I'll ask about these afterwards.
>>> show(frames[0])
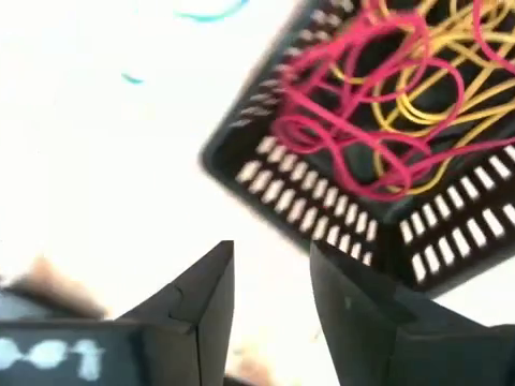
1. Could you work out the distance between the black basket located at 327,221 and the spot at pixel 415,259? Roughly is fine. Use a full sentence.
A string stretched from the black basket located at 327,221 to the spot at pixel 415,259 would measure 4 cm.
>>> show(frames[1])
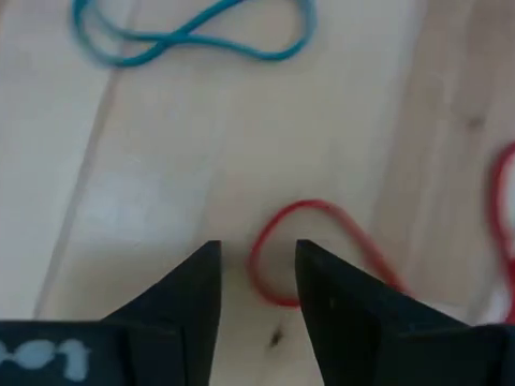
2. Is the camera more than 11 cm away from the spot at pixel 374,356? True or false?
False
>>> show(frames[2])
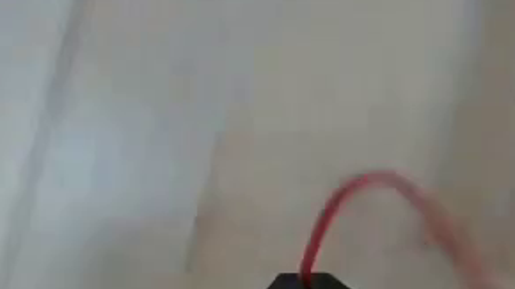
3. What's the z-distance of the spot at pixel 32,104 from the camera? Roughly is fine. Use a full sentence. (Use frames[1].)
The spot at pixel 32,104 has a depth from the camera of 10 cm.
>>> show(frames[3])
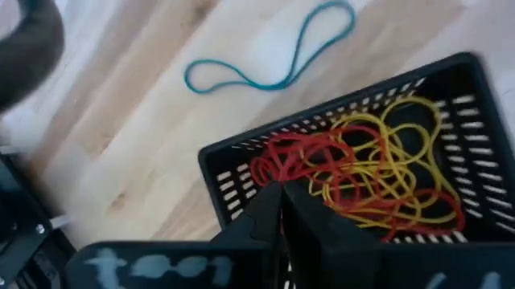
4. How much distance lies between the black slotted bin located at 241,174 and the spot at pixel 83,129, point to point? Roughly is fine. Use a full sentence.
The 3D distance between the black slotted bin located at 241,174 and the spot at pixel 83,129 comes to 19 cm.
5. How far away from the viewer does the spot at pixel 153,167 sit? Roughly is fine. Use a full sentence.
The distance from the camera to the spot at pixel 153,167 is 24 cm.
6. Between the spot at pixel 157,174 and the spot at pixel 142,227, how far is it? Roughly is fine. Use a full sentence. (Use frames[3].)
The distance of the spot at pixel 142,227 from the spot at pixel 157,174 is about 6 cm.
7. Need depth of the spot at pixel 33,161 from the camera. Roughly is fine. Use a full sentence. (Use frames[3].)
The distance between the lens and the spot at pixel 33,161 is 30 cm.
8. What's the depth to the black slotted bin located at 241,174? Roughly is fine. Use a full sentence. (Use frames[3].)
The black slotted bin located at 241,174 lies at roughly 19 cm from the camera.
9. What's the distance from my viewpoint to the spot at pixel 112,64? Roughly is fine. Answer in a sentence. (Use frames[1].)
The distance from the camera to the spot at pixel 112,64 comes out to 11 cm.
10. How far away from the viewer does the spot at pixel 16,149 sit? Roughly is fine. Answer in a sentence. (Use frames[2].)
The distance from the camera to the spot at pixel 16,149 comes out to 14 cm.
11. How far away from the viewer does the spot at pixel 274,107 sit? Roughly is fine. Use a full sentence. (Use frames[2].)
The camera is separated from the spot at pixel 274,107 by 14 cm.
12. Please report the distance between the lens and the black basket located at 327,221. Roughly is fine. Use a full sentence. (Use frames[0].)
From where the picture was taken, the black basket located at 327,221 is about 16 cm away.
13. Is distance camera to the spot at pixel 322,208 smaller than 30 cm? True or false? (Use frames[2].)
True
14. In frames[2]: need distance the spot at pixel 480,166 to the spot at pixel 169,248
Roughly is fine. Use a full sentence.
Taking depth into account, the spot at pixel 480,166 and the spot at pixel 169,248 are 8 cm apart.
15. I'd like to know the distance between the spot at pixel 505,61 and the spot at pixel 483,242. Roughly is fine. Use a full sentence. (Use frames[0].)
The distance separating the spot at pixel 505,61 and the spot at pixel 483,242 is roughly 7 cm.
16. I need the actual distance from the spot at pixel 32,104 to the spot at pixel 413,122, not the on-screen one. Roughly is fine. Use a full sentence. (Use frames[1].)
The actual distance between the spot at pixel 32,104 and the spot at pixel 413,122 is close to 12 cm.
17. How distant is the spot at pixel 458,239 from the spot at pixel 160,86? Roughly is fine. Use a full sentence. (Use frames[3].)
The estimated distance from the spot at pixel 458,239 to the spot at pixel 160,86 is 25 cm.
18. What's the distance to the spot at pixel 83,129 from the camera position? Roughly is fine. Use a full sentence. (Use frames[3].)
The spot at pixel 83,129 is at a depth of 27 cm.
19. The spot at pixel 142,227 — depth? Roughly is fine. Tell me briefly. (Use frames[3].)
The spot at pixel 142,227 sits 26 cm from the camera.
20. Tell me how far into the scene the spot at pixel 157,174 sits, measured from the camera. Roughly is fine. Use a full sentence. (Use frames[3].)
The distance from the camera to the spot at pixel 157,174 is 24 cm.
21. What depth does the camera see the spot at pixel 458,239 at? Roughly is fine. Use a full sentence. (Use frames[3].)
The picture puts the spot at pixel 458,239 at a depth of 15 cm.
